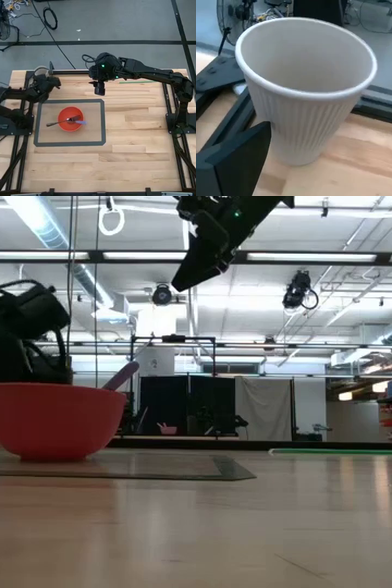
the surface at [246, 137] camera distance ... 0.084 meters
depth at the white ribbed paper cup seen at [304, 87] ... 0.156 meters
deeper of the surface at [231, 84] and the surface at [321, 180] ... the surface at [231, 84]
